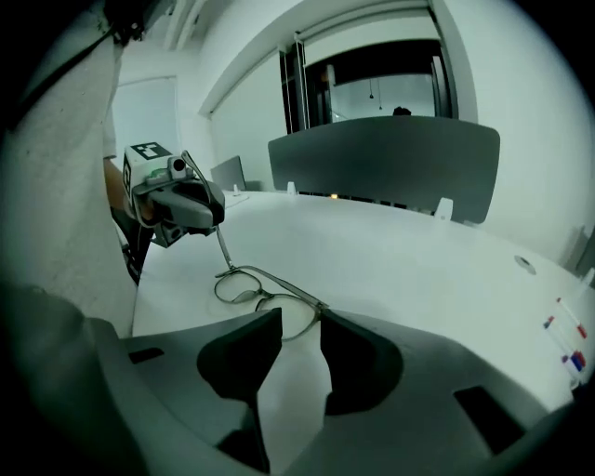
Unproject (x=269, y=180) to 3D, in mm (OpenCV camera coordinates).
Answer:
(-243, -459, 1054)

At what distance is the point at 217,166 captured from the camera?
1141 millimetres

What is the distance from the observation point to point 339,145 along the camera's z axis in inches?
15.67

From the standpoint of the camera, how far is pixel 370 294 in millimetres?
149

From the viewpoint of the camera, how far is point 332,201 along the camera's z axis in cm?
49.2

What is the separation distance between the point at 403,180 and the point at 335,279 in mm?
351

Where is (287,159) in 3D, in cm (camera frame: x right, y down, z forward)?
(-5.3, -35.1, 57.3)

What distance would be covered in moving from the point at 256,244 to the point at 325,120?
1.00 meters

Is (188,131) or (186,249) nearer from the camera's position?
(186,249)

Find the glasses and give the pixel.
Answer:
[252, 284]

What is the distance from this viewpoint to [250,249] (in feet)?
0.86

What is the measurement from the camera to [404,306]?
0.12 meters

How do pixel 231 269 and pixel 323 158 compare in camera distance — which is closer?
pixel 231 269

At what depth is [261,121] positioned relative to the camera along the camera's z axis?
831 mm

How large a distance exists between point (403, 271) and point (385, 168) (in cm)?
31.6

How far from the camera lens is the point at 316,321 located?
13.0cm

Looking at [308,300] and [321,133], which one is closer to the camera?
[308,300]

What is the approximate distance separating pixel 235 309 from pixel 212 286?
64mm
